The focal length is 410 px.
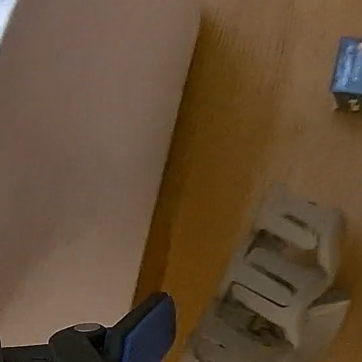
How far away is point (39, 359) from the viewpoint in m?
0.089

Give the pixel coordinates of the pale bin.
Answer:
(77, 52)

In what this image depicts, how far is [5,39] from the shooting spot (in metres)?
0.102

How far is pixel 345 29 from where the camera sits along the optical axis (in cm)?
17.3

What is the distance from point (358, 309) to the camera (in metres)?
0.153

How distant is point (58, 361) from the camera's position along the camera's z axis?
8.3cm
